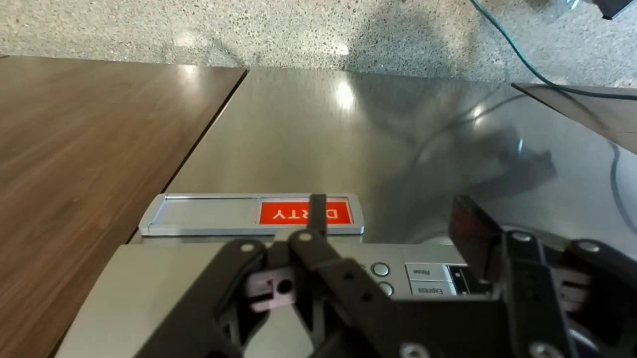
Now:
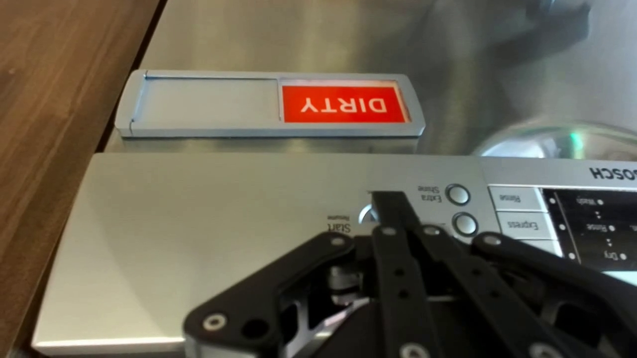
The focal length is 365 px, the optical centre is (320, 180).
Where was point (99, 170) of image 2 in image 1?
[121, 255]
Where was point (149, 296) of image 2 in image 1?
[138, 337]
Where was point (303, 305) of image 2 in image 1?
on the gripper
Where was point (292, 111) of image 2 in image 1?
[266, 218]
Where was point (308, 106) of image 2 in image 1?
[279, 215]
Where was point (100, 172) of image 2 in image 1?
[122, 256]
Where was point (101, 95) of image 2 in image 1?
[133, 213]
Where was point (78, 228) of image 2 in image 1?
[99, 292]
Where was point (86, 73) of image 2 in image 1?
[126, 200]
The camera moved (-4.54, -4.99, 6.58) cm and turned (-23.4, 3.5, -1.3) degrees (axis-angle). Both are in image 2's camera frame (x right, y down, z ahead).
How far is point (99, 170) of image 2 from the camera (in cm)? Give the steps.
Same point in image 1: (121, 255)
Lens distortion: small
Without the rotation = (121, 255) rotated by (23.4, -3.5, 1.3) degrees = (90, 99)
Parallax in y = 99 - 170 = -71 px
Pixels from centre = 99 - 180 = -81 px
Depth = (focal length × move down - pixels from centre × move ahead) / parallax = (365 × (-4.99) - (-81) × 6.58) / (-71) = (-1821.35 - (-532.98)) / (-71) = -1288.37 / (-71) = 18.1 cm
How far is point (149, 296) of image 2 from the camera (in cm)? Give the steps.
Same point in image 1: (138, 337)
Lens distortion: small
Without the rotation = (138, 337) rotated by (23.4, -3.5, 1.3) degrees = (124, 177)
Parallax in y = 177 - 296 = -119 px
Pixels from centre = 177 - 180 = -3 px
Depth = (focal length × move down - pixels from centre × move ahead) / parallax = (365 × (-4.99) - (-3) × 6.58) / (-119) = (-1821.35 - (-19.74)) / (-119) = -1801.61 / (-119) = 15.1 cm
